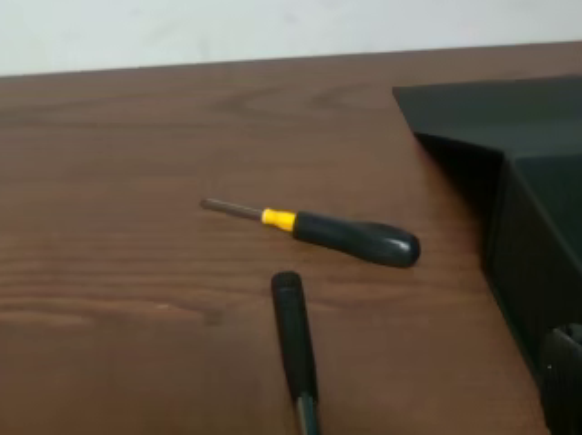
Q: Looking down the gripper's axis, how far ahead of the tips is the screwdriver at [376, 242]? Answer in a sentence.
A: The axial distance from the jaws to the screwdriver at [376, 242] is 21 centimetres.
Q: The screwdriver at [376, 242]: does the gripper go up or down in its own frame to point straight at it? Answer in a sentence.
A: In the gripper's own frame, pointing straight at the screwdriver at [376, 242] requires the gripper to move down.
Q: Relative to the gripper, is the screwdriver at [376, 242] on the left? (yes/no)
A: No.
